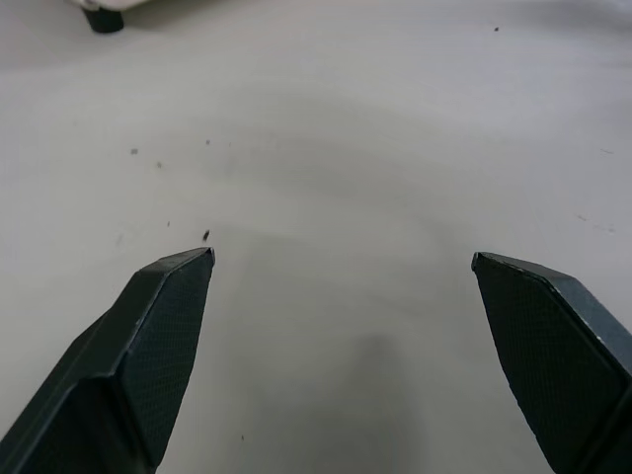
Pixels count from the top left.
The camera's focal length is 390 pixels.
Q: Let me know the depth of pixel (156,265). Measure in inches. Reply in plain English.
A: Pixel (156,265) appears at a camera distance of 3.2 in.
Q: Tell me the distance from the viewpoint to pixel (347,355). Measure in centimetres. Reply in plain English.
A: The depth of pixel (347,355) is 10.3 cm.
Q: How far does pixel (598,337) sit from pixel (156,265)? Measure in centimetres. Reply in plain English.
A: As the crow flies, pixel (156,265) to pixel (598,337) is 8.1 cm.
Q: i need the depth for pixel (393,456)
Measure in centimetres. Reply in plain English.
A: From where the picture was taken, pixel (393,456) is about 8.6 cm away.
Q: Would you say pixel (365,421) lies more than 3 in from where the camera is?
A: yes
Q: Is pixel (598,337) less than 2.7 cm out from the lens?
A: no
